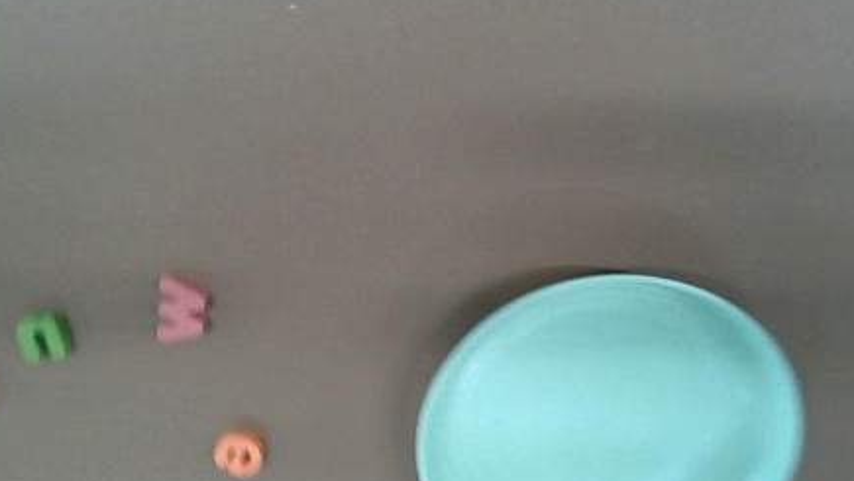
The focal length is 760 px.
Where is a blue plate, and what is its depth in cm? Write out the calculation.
Position in the image: (615, 395)
Opposite edges: (419, 459), (802, 409)
Size in the image = √((802 − 419)² + (459 − 409)²) = 386 px
True size ≈ 19.8 cm
Depth = focal length × true size / size in the image = 760 × 19.8 / 386 = 39.0 cm
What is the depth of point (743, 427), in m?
0.407
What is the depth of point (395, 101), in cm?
36.0
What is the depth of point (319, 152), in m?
0.369
